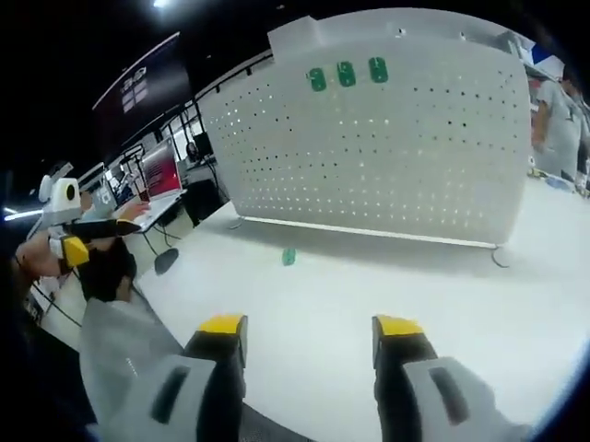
depth from camera for the point at (355, 167)
33.1 cm
The point at (384, 325) is how far from the camera?
8.6 cm
How much distance separates the camera from the point at (171, 277)?
41.3 cm
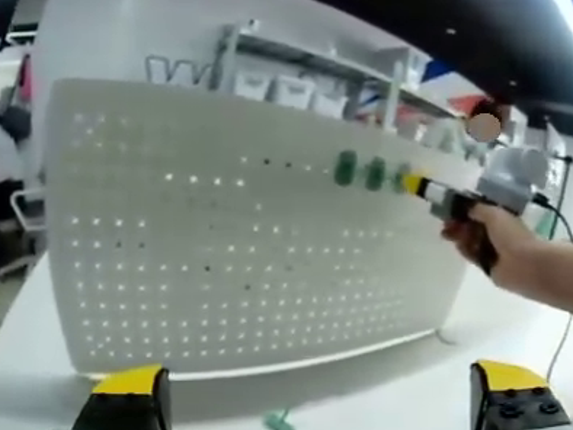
depth from camera for the point at (213, 25)
235.3 cm
The point at (281, 180) is how far from the camera?
35.0 cm
How much distance separates the camera from the point at (71, 156)?
25.2 cm
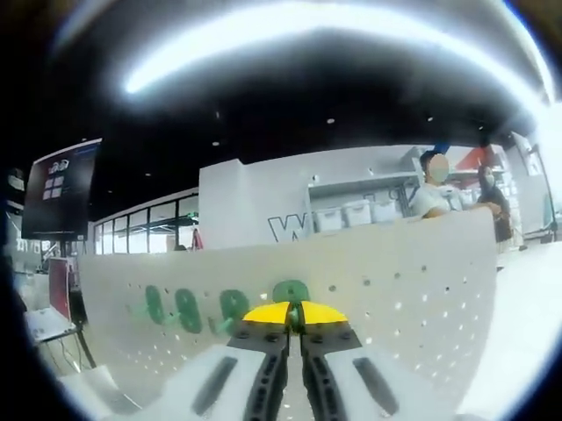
depth from camera for the point at (176, 259)
14.3 cm
The point at (388, 117) is how far from the camera?
213.4 cm
How much distance separates the camera from the point at (209, 266)?
13.8 cm
